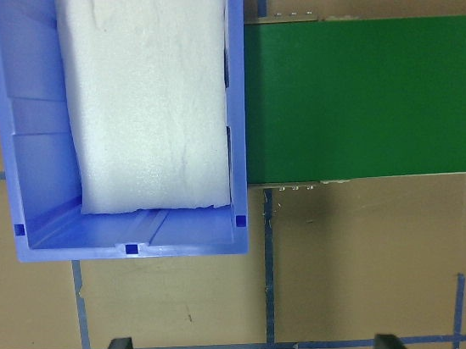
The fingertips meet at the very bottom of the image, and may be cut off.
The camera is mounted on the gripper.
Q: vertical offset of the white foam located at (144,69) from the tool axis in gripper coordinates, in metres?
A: up: 0.169 m
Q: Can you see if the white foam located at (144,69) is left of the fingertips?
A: yes
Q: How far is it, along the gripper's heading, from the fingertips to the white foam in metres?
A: 0.269 m
